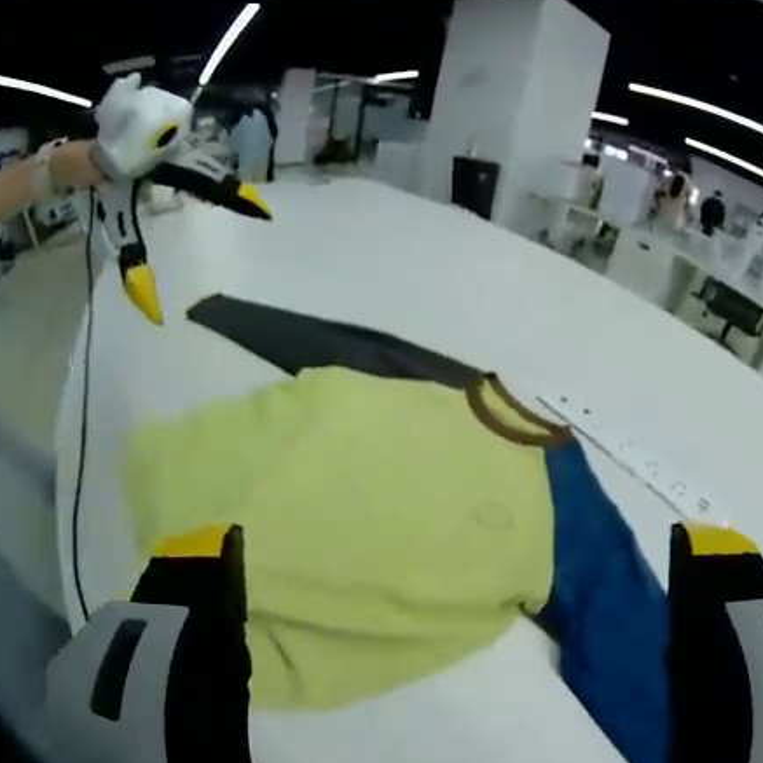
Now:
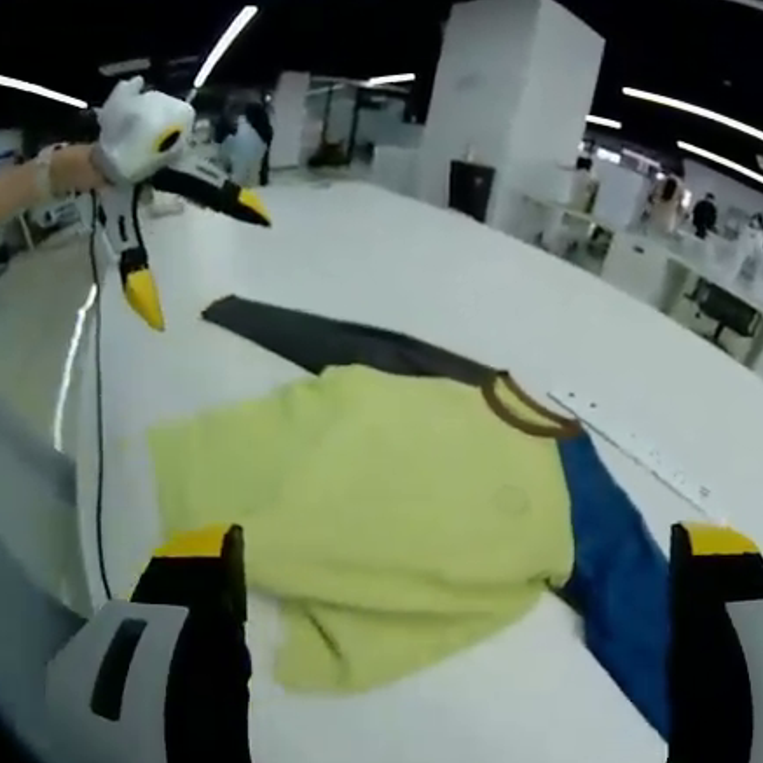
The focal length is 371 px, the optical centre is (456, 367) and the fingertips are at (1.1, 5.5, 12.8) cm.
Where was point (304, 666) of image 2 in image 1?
[263, 682]
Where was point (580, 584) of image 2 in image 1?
[558, 610]
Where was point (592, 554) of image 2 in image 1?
[574, 577]
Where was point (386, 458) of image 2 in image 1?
[359, 466]
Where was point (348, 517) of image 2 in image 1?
[315, 529]
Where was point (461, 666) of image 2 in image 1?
[426, 690]
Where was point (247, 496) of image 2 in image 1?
[217, 501]
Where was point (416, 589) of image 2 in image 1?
[382, 608]
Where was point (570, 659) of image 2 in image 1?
[544, 687]
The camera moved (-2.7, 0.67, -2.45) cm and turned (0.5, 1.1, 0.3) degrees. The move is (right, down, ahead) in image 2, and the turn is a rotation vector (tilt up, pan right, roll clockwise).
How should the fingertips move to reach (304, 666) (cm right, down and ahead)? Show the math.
Same point in image 1: (263, 682)
Lens distortion: too large to triangulate
Depth by eye ≈ 17.4 cm
Right of the camera ≈ -10.3 cm
Down from the camera ≈ 20.4 cm
Offset = (right, down, depth) − fingertips = (-10.3, 20.4, 17.4) − (1.1, 5.5, 12.8) = (-11.4, 14.9, 4.6) cm
Between the fingers? no
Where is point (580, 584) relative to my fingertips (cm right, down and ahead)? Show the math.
Same point in image 1: (558, 610)
Lens distortion: too large to triangulate
Depth by eye ≈ 25.6 cm
Right of the camera ≈ 10.2 cm
Down from the camera ≈ 17.9 cm
Offset = (right, down, depth) − fingertips = (10.2, 17.9, 25.6) − (1.1, 5.5, 12.8) = (9.1, 12.4, 12.8) cm
Between the fingers? no
